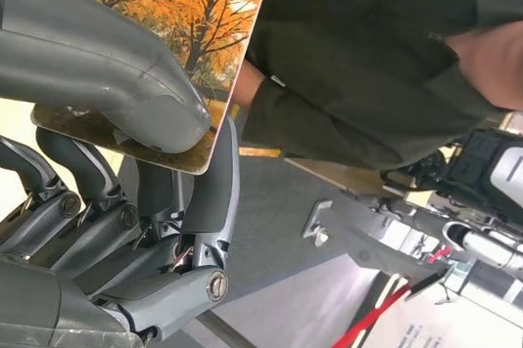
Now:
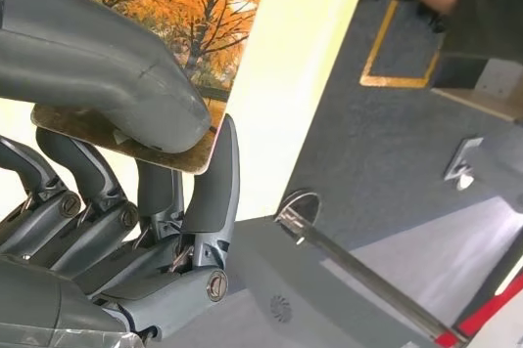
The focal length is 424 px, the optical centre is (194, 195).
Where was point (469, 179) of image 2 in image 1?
[324, 237]
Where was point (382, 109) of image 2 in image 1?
[241, 176]
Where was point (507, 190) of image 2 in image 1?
[351, 247]
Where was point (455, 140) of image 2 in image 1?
[310, 202]
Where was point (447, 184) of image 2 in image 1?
[306, 241]
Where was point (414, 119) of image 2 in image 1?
[271, 184]
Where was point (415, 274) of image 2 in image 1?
[285, 325]
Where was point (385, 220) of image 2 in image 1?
[253, 276]
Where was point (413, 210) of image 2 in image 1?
[278, 266]
